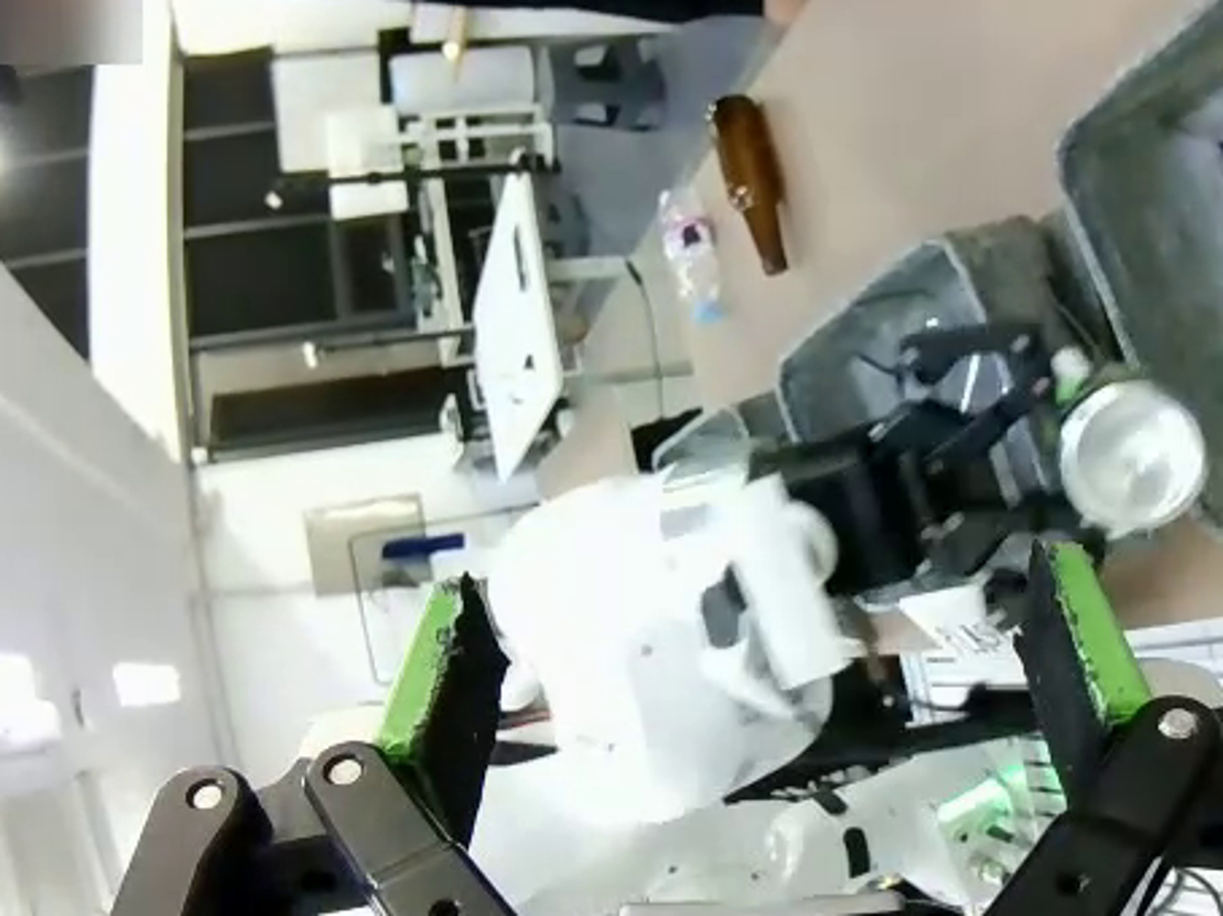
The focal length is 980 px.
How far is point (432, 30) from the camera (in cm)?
522.5
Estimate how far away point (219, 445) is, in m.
5.617
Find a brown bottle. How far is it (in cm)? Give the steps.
Position in the image: (736, 117)
Edges: (732, 95), (776, 273)
Span in pixels = sqrt((776 - 732)**2 + (273 - 95)**2) = 183 px
Physical span ~ 19.1 cm
Distance = focal length * physical span / span in pixels = 980 * 19.1 / 183 = 102.3 cm
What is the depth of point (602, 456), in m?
2.297
